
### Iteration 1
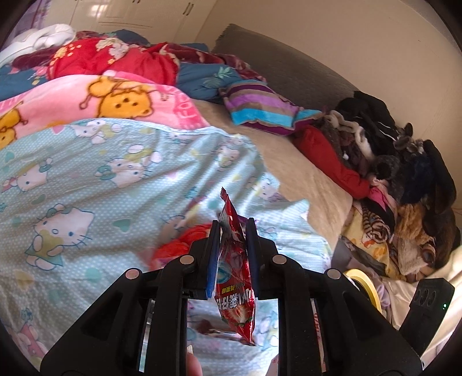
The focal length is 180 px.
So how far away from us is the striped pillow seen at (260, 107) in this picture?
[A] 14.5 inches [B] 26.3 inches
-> B
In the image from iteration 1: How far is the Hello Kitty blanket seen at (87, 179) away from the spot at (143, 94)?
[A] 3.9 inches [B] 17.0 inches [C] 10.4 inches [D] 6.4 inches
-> C

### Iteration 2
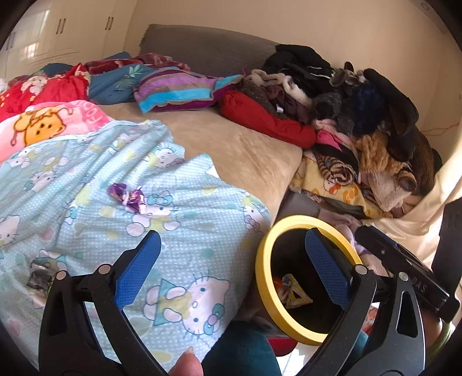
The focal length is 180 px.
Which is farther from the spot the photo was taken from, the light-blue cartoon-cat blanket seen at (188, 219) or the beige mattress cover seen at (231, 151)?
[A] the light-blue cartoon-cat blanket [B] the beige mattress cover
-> B
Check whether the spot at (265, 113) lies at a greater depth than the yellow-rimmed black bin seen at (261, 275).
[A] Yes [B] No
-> A
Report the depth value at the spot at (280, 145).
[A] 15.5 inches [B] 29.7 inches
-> B
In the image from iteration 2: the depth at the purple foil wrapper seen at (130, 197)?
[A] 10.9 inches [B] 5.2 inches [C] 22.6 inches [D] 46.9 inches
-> A
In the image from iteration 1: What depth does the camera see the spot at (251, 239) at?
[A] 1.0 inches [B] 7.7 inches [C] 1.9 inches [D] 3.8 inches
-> D
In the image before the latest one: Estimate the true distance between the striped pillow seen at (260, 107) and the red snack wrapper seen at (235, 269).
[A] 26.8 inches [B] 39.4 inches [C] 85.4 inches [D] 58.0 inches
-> A
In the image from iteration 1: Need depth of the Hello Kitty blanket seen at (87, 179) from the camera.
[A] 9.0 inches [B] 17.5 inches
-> A
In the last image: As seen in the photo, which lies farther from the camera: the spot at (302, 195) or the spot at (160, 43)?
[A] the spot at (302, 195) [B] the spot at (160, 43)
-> B
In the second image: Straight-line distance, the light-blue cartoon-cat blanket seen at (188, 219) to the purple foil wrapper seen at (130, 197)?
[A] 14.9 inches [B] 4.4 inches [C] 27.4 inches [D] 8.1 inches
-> B
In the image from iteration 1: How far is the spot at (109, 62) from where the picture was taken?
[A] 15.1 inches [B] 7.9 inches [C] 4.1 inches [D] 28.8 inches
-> A
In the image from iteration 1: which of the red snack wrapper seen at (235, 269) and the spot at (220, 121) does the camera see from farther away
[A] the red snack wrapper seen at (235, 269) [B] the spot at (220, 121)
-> B
